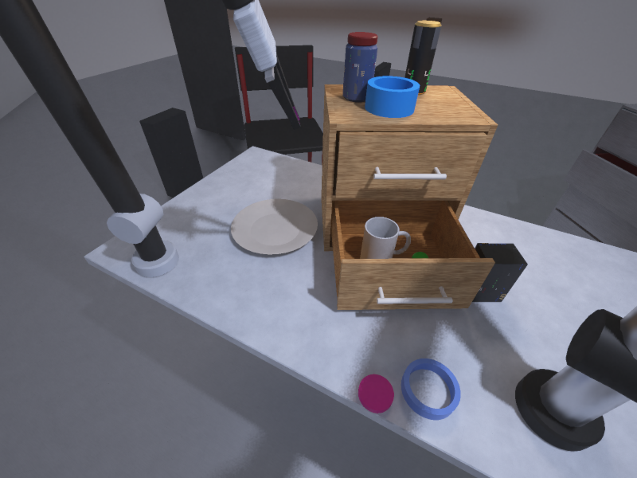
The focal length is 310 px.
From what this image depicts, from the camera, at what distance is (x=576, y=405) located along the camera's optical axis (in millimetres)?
445

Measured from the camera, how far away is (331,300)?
682 mm

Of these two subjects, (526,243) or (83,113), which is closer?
(83,113)

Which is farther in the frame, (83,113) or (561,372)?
(83,113)

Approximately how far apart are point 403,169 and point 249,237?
42.8 centimetres

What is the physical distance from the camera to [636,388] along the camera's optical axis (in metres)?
0.365

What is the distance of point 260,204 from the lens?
2.986 feet

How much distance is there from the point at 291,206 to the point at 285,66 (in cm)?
118.2

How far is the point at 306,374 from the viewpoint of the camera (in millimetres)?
562

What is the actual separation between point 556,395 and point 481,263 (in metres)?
0.225

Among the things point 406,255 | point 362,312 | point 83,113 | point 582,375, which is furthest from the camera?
point 406,255

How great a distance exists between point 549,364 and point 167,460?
1121 mm

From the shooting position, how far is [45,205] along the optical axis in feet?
6.459

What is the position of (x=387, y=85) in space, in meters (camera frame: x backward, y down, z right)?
(-0.640, -0.319, 0.143)

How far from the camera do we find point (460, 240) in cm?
66.7

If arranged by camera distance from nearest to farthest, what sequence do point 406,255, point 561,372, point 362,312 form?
point 561,372
point 362,312
point 406,255

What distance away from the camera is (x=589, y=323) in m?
0.429

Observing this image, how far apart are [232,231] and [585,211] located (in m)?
1.525

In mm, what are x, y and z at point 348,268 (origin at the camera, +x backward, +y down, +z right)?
(-560, 54, 54)

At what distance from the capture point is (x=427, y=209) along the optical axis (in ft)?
2.542

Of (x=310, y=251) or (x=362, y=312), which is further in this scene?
(x=310, y=251)

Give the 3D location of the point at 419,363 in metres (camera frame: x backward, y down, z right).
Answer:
(-0.555, 0.225, 0.182)

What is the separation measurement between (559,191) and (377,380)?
239.4cm
